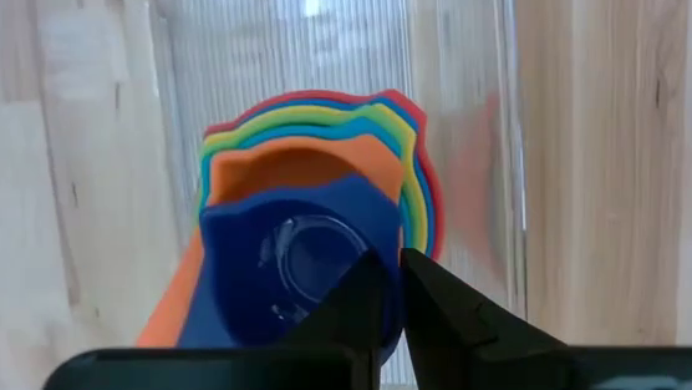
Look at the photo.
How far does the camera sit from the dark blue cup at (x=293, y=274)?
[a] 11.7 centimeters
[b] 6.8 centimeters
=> [a] 11.7 centimeters
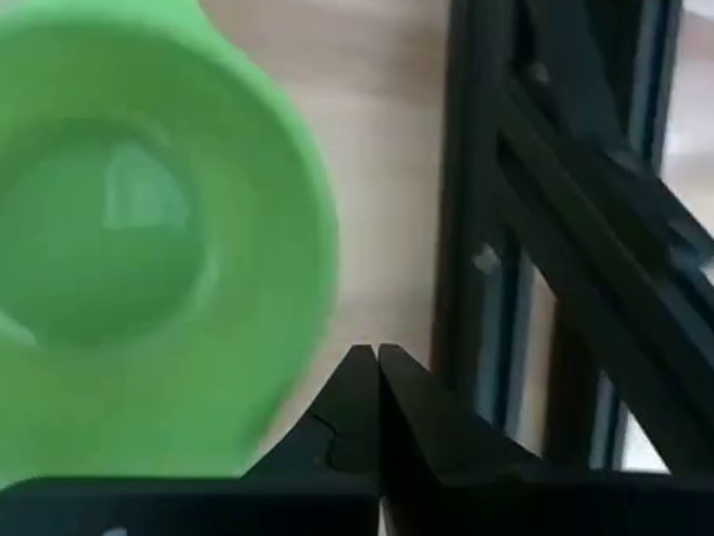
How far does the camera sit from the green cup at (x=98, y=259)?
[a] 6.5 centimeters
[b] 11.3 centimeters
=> [b] 11.3 centimeters
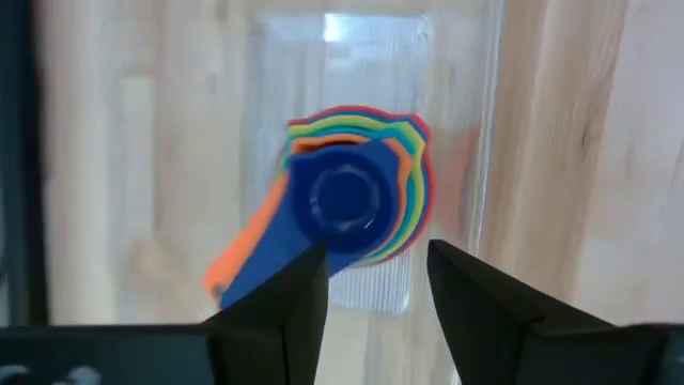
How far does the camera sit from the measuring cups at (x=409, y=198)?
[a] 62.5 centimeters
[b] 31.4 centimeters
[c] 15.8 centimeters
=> [c] 15.8 centimeters
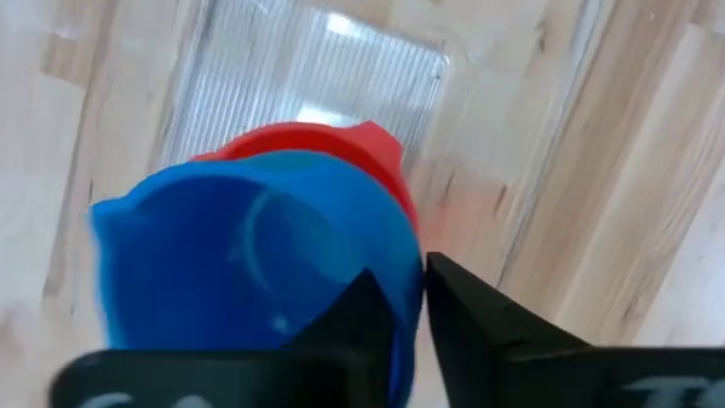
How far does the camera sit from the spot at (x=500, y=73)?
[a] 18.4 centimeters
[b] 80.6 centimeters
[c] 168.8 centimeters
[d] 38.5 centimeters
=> [a] 18.4 centimeters
